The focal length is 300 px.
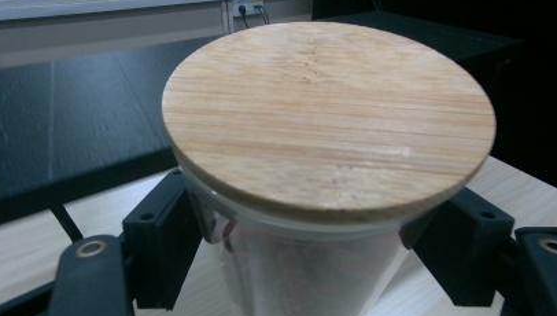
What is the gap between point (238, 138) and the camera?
0.06 metres

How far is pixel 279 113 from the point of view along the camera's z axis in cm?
6.5

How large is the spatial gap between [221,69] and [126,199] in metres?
0.46

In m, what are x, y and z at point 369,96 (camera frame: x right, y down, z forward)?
(0.021, -0.014, 0.069)

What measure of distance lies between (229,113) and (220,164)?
0.049 ft

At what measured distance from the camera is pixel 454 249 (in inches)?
2.98

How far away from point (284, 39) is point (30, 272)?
0.44 metres

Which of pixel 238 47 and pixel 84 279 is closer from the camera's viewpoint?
pixel 84 279

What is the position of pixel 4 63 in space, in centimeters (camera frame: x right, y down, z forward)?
(-115.0, -39.5, 124.4)

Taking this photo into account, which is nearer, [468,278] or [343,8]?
[468,278]

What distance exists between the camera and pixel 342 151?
0.06m

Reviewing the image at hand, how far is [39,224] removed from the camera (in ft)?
1.40

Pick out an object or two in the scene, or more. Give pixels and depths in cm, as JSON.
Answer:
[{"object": "round bamboo lid", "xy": [327, 117], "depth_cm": 6.4}]

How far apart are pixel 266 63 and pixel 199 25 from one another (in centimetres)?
162.7

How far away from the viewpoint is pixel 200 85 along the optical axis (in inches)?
2.84

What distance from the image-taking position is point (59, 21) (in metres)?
1.25

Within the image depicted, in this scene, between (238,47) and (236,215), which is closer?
(236,215)

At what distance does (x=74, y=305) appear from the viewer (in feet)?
0.16
